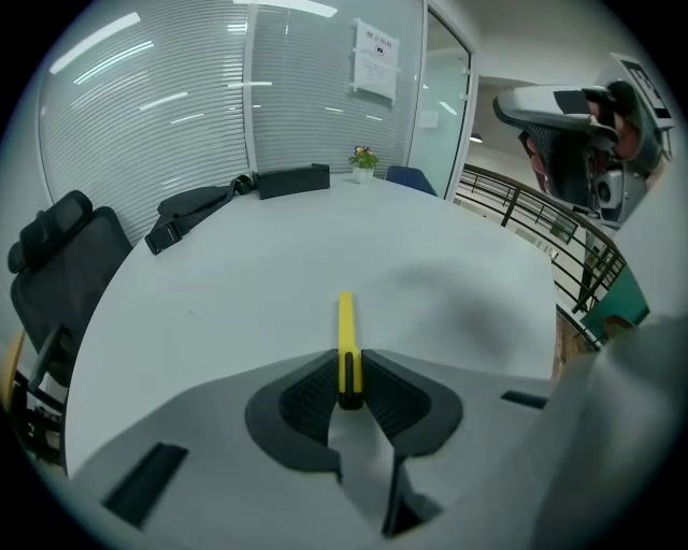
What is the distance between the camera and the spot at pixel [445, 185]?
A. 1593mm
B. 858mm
A.
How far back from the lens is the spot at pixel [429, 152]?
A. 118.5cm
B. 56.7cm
A.
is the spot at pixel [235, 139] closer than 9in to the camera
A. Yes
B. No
B.
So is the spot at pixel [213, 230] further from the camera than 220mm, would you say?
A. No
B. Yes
B.
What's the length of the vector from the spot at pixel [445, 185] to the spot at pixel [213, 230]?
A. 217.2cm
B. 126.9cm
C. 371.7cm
A.
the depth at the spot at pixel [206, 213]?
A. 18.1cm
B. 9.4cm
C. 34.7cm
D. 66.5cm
C.
